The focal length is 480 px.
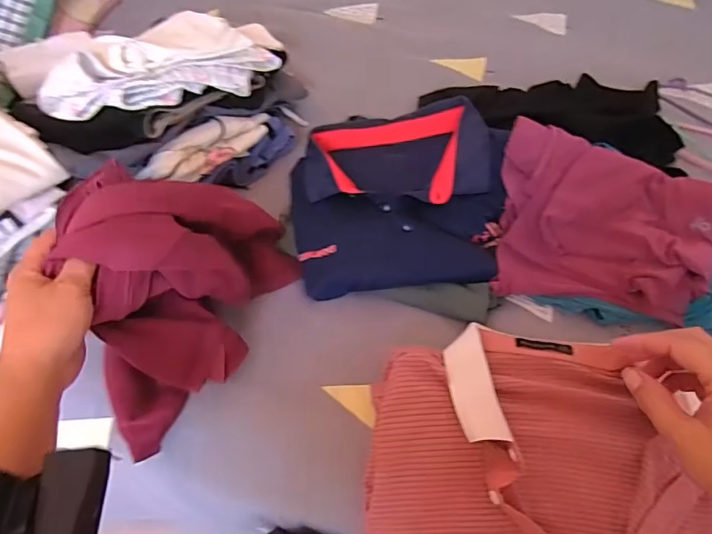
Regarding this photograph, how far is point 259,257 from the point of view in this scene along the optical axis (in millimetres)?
538

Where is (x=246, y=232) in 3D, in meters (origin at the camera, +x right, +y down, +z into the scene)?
(-0.109, -0.034, 0.478)

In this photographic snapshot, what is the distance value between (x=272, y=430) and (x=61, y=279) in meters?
0.24

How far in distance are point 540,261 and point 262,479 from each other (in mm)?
371

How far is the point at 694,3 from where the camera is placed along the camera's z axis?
84.2cm

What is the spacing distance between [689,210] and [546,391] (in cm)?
27.2

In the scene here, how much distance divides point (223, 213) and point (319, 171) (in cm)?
18.2

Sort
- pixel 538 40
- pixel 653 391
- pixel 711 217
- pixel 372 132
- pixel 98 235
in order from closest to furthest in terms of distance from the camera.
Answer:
pixel 653 391
pixel 98 235
pixel 711 217
pixel 372 132
pixel 538 40

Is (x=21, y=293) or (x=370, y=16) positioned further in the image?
(x=370, y=16)

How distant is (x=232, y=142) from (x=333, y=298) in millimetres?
257

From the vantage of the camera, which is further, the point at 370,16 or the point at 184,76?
the point at 370,16

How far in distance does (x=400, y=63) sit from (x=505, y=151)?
31.7 centimetres

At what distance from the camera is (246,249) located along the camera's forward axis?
0.53 m

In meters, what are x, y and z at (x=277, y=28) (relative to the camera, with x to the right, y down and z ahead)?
(-0.140, -0.427, 0.862)

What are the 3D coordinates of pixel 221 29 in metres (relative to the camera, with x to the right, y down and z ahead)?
(-0.166, -0.293, 0.594)

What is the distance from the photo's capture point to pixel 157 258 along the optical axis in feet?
1.26

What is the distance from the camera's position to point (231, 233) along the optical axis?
1.510 feet

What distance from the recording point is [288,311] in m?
0.51

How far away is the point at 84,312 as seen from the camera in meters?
0.35

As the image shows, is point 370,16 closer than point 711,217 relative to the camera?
No

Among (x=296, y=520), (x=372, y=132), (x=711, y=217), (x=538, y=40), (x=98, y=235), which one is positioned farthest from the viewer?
(x=538, y=40)

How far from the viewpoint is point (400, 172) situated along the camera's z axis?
60.1 centimetres

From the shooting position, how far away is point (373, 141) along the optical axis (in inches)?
24.36
